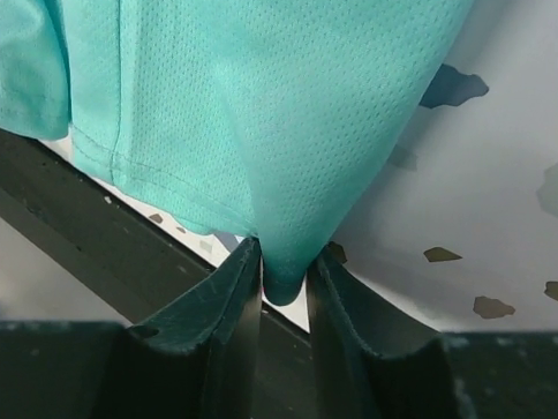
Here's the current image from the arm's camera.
L/R offset from the gripper to the teal fabric at (235, 61) (centimetres; use signs: + is left) = 1.1
the teal fabric at (235, 61) depth along approach from the jaw tips (centimetres) = 1.4
